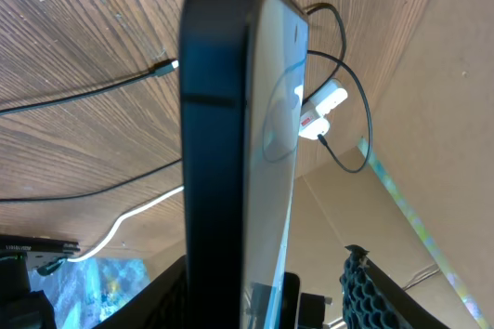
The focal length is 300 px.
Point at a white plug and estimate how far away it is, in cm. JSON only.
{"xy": [331, 95], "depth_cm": 52.2}
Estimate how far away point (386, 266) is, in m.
0.907
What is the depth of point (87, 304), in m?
0.983
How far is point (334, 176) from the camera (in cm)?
101.5
